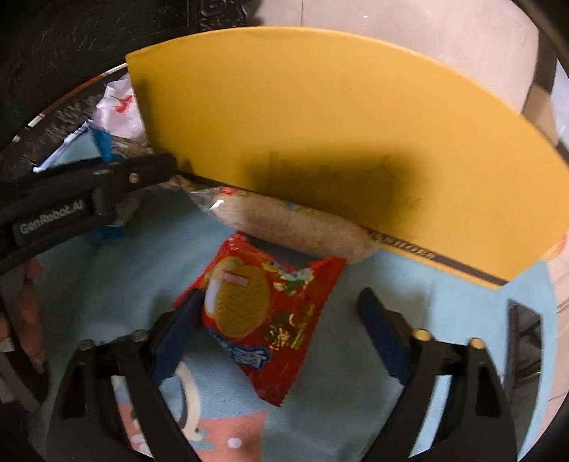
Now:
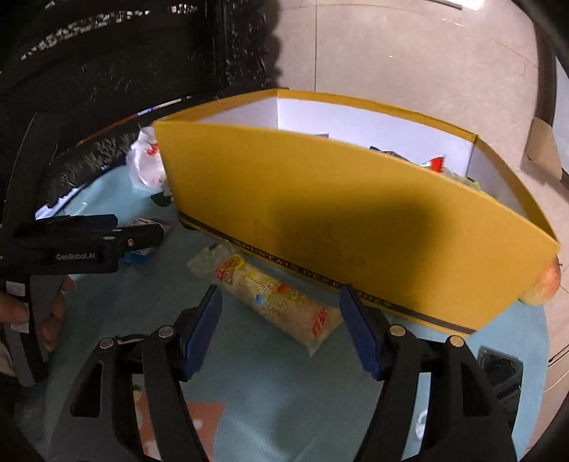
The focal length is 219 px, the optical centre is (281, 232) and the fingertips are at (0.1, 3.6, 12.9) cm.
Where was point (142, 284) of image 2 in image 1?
[122, 263]
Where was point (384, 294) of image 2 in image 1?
[411, 239]
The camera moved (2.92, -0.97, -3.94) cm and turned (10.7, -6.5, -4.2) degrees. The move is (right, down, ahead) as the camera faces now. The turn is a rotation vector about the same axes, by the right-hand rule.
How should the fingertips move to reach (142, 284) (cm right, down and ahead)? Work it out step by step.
In image 1: (122, 263)
Lens distortion: too large to triangulate
Depth ≈ 17.2 cm
Right of the camera ≈ -13.2 cm
Down from the camera ≈ 4.8 cm
Offset = (right, down, depth) - fingertips = (-13.2, 4.8, 17.2) - (0.1, 3.6, 12.9) = (-13.3, 1.2, 4.3) cm
Between the fingers? no
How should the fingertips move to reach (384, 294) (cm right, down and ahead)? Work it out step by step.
In image 1: (411, 239)
Lens distortion: too large to triangulate
Depth ≈ 14.2 cm
Right of the camera ≈ 7.4 cm
Down from the camera ≈ 4.5 cm
Offset = (right, down, depth) - fingertips = (7.4, 4.5, 14.2) - (0.1, 3.6, 12.9) = (7.3, 0.9, 1.3) cm
Between the fingers? no
